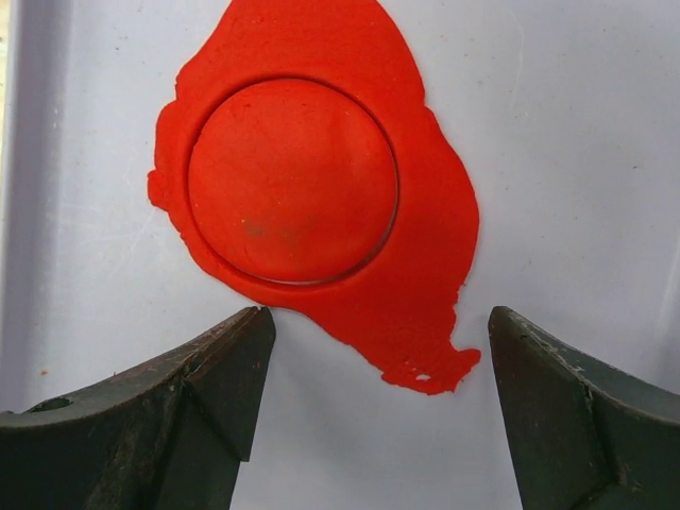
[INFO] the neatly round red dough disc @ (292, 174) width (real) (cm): 6.5
